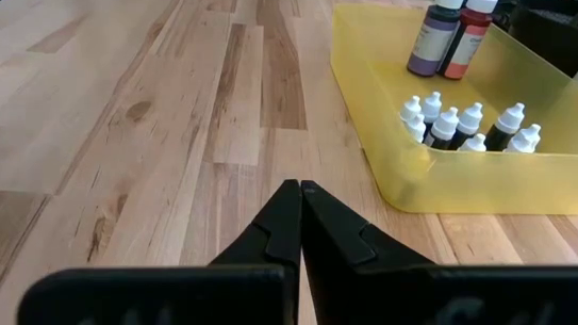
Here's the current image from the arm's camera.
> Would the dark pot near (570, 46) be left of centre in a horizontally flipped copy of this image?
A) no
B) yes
B)
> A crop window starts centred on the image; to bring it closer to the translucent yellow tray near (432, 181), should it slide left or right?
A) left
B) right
B)
